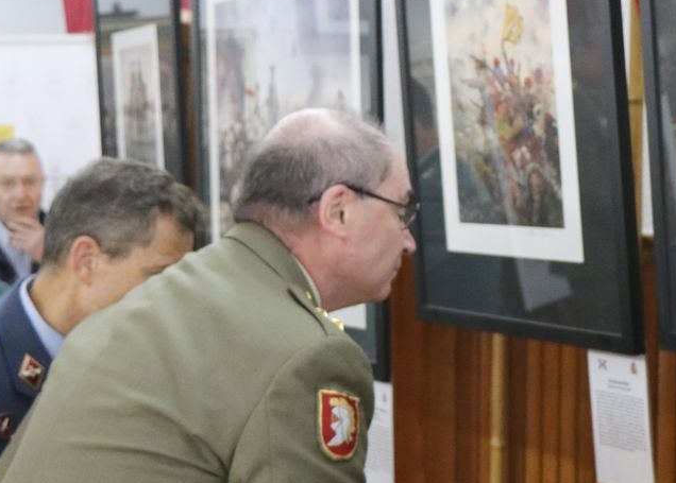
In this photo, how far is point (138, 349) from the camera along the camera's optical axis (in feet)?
6.14

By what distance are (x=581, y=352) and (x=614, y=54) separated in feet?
2.07

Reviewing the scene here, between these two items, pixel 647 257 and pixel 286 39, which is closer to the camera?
pixel 647 257

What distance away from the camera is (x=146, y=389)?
72.2 inches

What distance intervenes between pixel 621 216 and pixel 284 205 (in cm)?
59

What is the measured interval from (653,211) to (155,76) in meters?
2.16

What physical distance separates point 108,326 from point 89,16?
18.3 feet

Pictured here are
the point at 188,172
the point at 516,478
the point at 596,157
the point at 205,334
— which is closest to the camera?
the point at 205,334

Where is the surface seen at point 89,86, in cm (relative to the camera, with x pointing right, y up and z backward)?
(-104, 65, -576)

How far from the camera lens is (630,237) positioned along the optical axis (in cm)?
225

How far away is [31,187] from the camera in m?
4.97

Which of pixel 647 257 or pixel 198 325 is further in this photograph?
pixel 647 257

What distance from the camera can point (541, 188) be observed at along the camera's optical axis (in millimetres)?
2438

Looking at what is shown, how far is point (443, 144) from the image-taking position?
2.68 m

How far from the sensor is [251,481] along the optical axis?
1748 mm

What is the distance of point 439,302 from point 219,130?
3.37 ft

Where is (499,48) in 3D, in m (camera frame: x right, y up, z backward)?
(0.30, 0.35, -2.49)

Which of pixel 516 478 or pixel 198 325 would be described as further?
pixel 516 478

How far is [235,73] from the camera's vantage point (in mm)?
3461

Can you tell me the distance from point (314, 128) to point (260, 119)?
4.25 feet

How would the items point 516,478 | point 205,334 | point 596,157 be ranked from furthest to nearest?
point 516,478
point 596,157
point 205,334

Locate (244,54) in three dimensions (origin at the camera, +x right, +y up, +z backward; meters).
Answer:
(-0.23, 0.47, -3.41)

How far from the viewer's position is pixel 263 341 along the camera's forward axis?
1.80m
